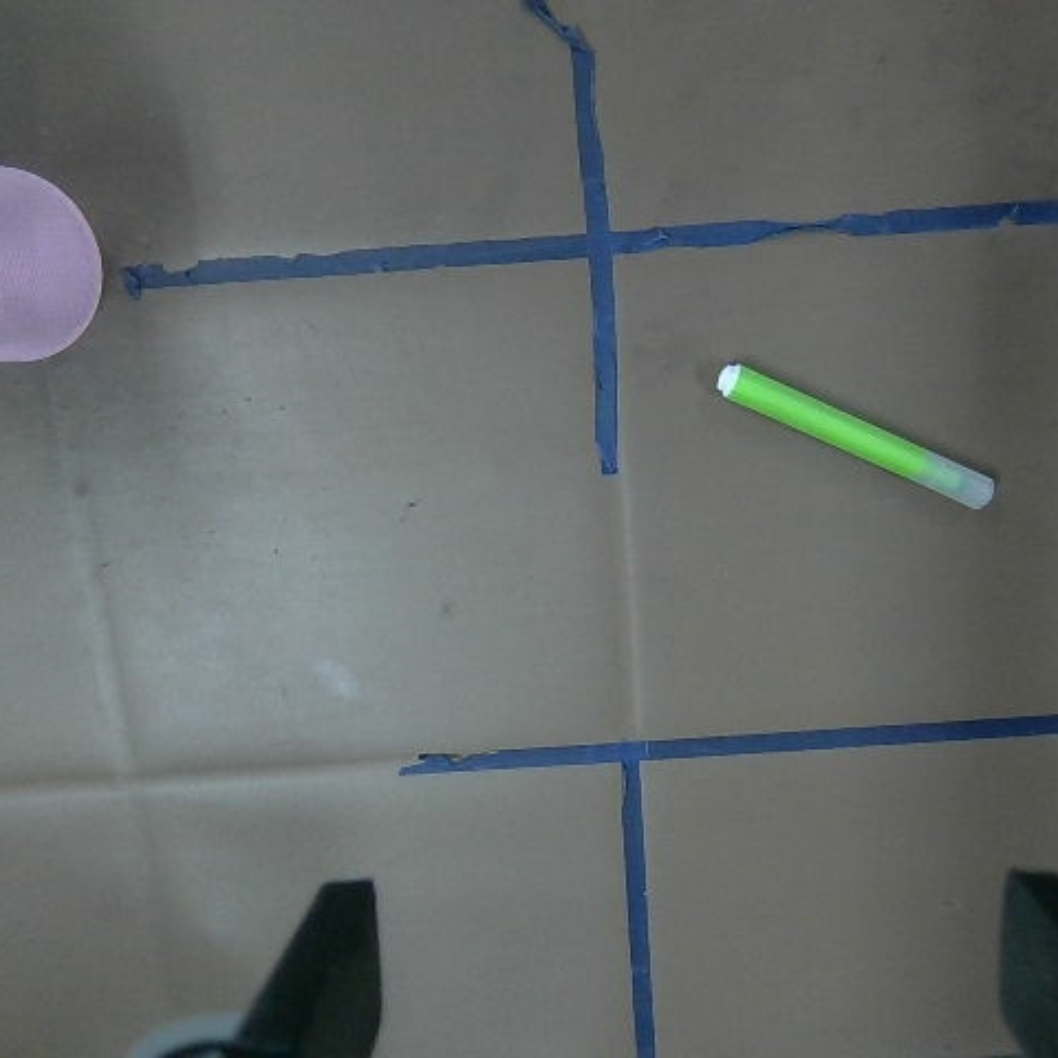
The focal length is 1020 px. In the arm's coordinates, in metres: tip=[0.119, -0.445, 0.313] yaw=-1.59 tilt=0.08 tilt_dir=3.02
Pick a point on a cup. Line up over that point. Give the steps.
Cup: pixel (20, 289)
Going straight down, the gripper lands at: (641, 537)
Gap right in the picture ~ -0.231 m
Gap up in the picture ~ 0.112 m
Picture right, in the arm's axes = (cos(yaw), sin(yaw)) = (cos(-1.59), sin(-1.59)) = (-0.019, -1.000)
Picture up, in the arm's axes = (-sin(yaw), cos(yaw)) = (1.000, -0.019)
Move = gap right * picture right + gap up * picture up = -0.231 * (-0.019, -1.000) + 0.112 * (1.000, -0.019) = (0.116, 0.229) m
New position = tip + move = (0.119, -0.445) + (0.116, 0.229) = (0.235, -0.216) m
Length of the move = sqrt(0.116**2 + 0.229**2) = 0.257 m
Lined up before the move (within 0.02 m)? 0.257 >= 0.02, so no
